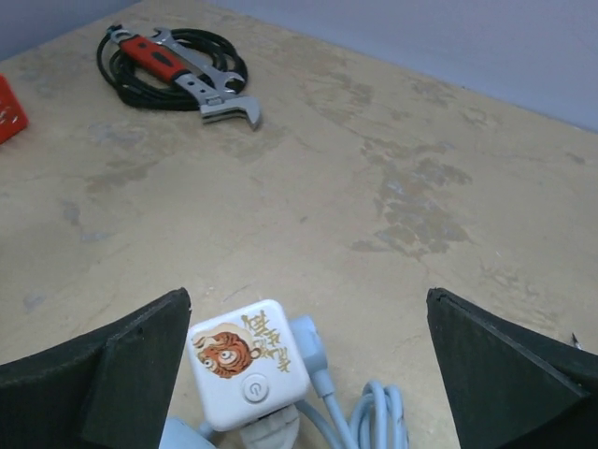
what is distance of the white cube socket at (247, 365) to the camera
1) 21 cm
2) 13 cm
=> 1
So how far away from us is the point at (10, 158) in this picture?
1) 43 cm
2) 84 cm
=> 1
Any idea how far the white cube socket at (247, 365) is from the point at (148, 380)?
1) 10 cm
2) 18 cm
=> 1
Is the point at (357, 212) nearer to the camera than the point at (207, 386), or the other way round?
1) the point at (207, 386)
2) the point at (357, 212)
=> 1
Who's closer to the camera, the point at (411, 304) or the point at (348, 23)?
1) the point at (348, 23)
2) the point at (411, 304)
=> 2
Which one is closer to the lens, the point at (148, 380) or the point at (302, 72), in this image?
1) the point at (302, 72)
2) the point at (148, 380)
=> 2
